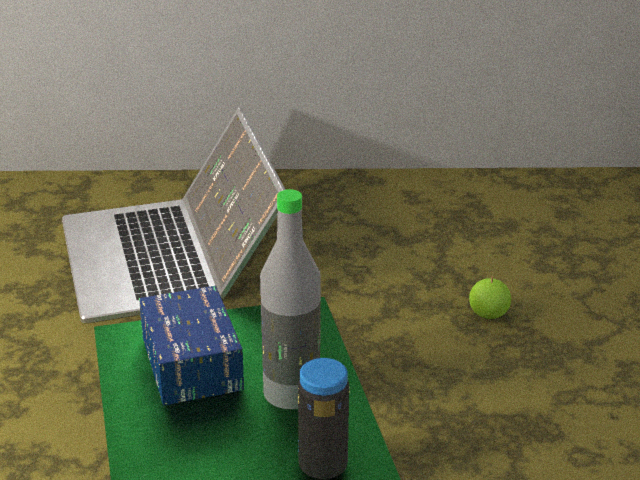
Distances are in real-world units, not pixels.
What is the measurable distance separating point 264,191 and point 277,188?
0.037 m

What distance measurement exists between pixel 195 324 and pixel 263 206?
0.772 feet

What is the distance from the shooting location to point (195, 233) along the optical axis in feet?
6.126

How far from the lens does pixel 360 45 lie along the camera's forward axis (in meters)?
1.963

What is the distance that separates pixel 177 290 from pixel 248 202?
0.171m

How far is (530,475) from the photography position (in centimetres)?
140.4

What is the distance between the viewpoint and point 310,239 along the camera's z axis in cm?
187.5

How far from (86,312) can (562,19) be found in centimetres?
93.3

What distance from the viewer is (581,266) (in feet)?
5.931

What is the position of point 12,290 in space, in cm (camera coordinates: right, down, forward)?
(-46.8, 7.7, 174.6)

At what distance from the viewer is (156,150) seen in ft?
6.759

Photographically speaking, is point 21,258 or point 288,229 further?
point 21,258

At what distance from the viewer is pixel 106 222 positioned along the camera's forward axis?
1896 mm

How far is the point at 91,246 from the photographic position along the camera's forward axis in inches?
72.13

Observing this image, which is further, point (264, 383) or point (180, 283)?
point (180, 283)

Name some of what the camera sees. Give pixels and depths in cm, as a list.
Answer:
- bottle (288,306): 142.2 cm
- laptop (176,232): 186.8 cm

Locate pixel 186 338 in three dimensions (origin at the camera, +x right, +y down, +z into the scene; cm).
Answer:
(-17.7, 13.1, 152.3)
